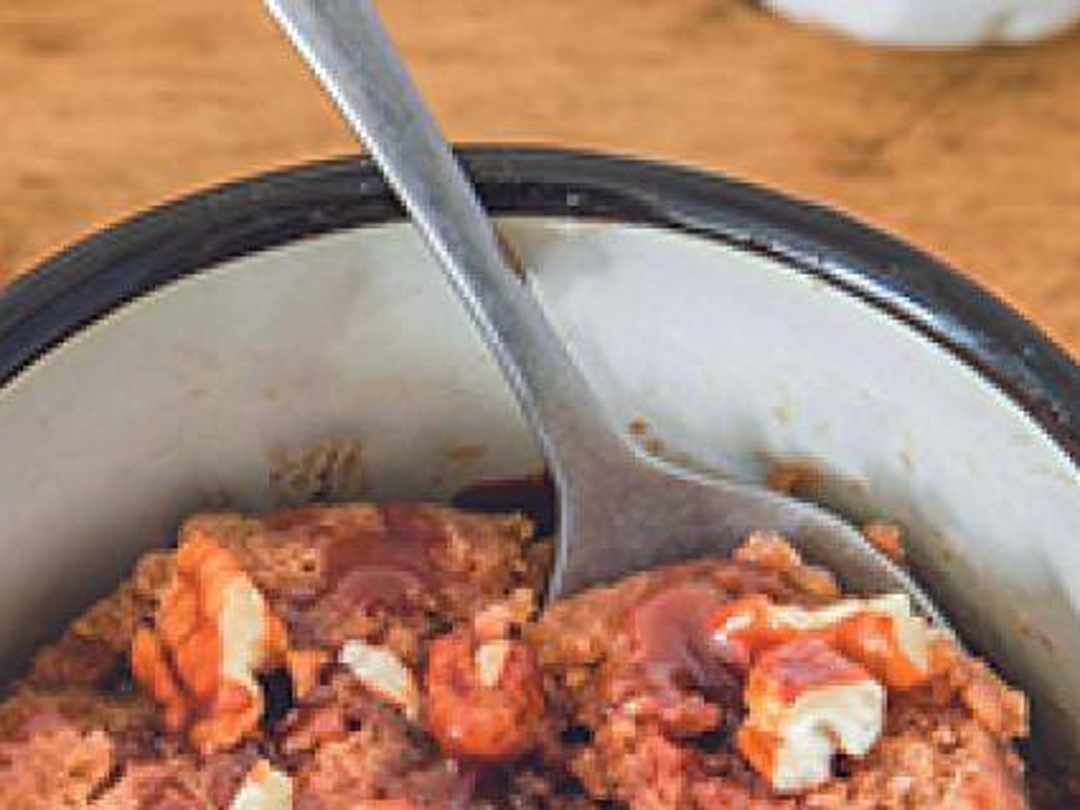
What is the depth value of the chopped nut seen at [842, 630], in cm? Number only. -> 20.5
